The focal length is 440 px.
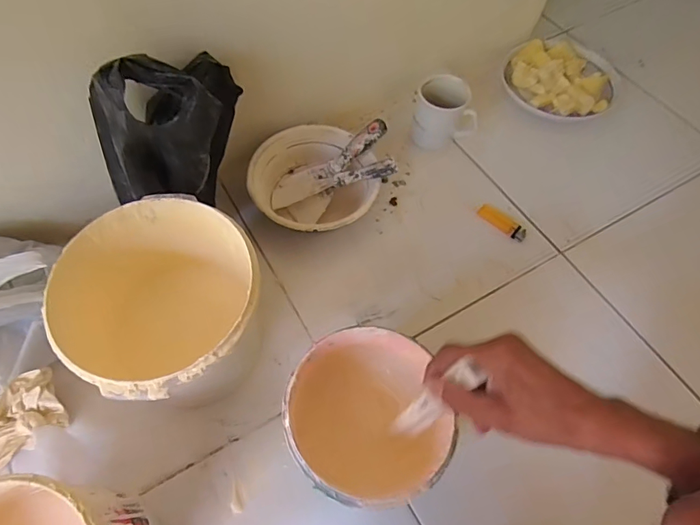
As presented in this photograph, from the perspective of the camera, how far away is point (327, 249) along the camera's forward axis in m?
0.691

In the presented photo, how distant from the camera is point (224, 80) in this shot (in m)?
0.572

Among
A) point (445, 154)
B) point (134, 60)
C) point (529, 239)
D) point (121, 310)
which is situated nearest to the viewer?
point (134, 60)

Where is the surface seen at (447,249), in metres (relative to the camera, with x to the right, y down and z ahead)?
(0.151, -0.020, 0.709)

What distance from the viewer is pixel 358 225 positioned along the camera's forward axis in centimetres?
71.2

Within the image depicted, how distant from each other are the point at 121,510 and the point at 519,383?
38.7 cm

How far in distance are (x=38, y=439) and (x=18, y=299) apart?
0.176 metres

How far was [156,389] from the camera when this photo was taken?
0.387 meters

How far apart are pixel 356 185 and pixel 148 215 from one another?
337 millimetres

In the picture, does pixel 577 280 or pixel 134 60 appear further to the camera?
pixel 577 280

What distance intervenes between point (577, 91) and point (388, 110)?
0.342 m

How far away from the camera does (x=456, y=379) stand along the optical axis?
357 millimetres

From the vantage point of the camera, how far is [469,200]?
75.6cm

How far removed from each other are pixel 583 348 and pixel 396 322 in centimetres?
27.1

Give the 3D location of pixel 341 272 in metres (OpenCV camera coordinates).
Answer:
(-0.015, 0.015, 0.675)

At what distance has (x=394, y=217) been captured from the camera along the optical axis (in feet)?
2.387

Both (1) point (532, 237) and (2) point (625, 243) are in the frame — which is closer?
(1) point (532, 237)

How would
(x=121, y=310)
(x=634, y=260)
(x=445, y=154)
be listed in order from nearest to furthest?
(x=121, y=310), (x=445, y=154), (x=634, y=260)

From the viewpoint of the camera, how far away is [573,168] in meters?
0.845

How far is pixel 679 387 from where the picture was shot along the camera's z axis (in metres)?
0.626

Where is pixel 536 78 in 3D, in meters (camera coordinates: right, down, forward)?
(0.341, -0.340, 0.846)

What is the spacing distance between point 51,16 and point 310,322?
657mm
